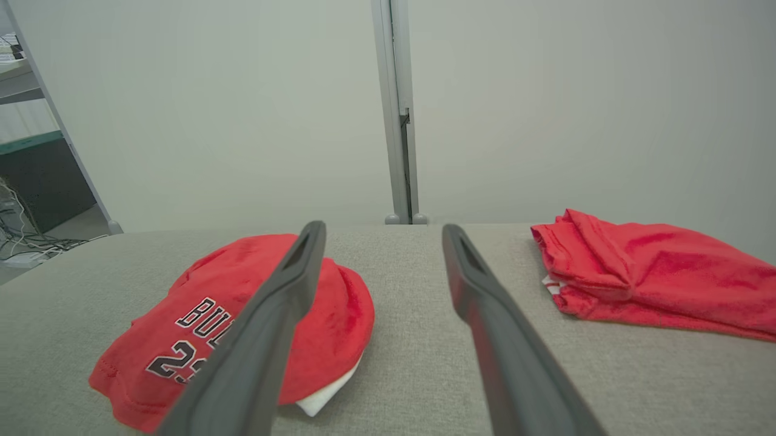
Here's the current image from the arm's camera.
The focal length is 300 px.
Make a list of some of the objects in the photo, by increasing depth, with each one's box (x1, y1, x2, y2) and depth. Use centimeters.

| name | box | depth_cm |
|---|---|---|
| folded red cloth | [89, 234, 375, 432] | 18.5 |
| folded red cloth | [532, 210, 776, 342] | 25.1 |

